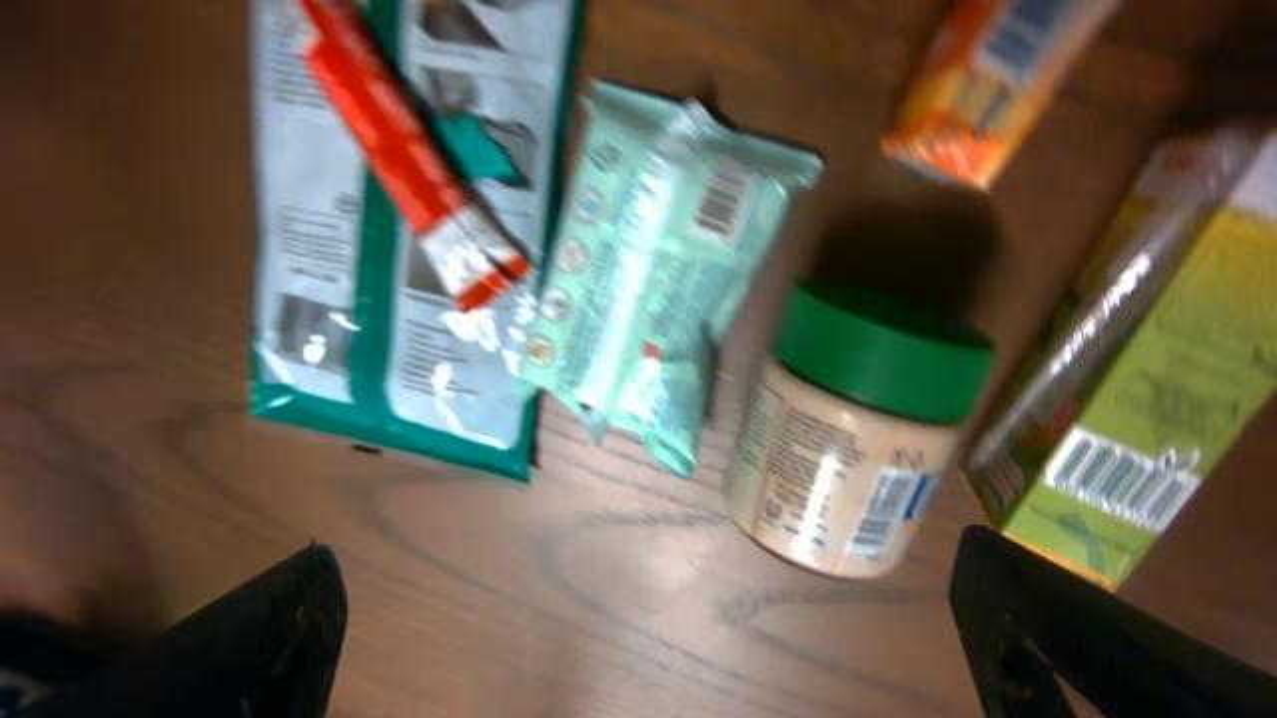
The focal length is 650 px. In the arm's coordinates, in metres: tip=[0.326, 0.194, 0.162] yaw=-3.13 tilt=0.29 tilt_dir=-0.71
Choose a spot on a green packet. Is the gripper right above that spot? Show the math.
Green packet: at (671, 218)
Where the gripper would land: (727, 344)
Offset right in the picture ~ -0.019 m
Offset up in the picture ~ 0.049 m
Picture right, in the arm's axes = (cos(yaw), sin(yaw)) = (cos(-3.13), sin(-3.13)) = (-1.000, -0.012)
Picture up, in the arm's axes = (-sin(yaw), cos(yaw)) = (0.012, -1.000)
Move = offset right * picture right + offset up * picture up = -0.019 * (-1.000, -0.012) + 0.049 * (0.012, -1.000) = (0.020, -0.049) m
New position = tip + move = (0.326, 0.194) + (0.020, -0.049) = (0.346, 0.145) m
Distance to move = sqrt(0.020**2 + (-0.049)**2) = 0.053 m
Lined up (within 0.02 m)? 0.053 >= 0.02, so no
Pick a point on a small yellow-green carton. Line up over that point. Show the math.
Small yellow-green carton: at (1146, 385)
Where the gripper would land: (727, 344)
Offset right in the picture ~ 0.119 m
Offset up in the picture ~ 0.008 m, ignoring height (the point only appears below the landing spot because of the viewpoint)
Picture right, in the arm's axes = (cos(yaw), sin(yaw)) = (cos(-3.13), sin(-3.13)) = (-1.000, -0.012)
Picture up, in the arm's axes = (-sin(yaw), cos(yaw)) = (0.012, -1.000)
Move = offset right * picture right + offset up * picture up = 0.119 * (-1.000, -0.012) + 0.008 * (0.012, -1.000) = (-0.119, -0.009) m
New position = tip + move = (0.326, 0.194) + (-0.119, -0.009) = (0.207, 0.185) m
Distance to move = sqrt((-0.119)**2 + (-0.009)**2) = 0.119 m
Lined up already (within 0.02 m)? 0.119 >= 0.02, so no
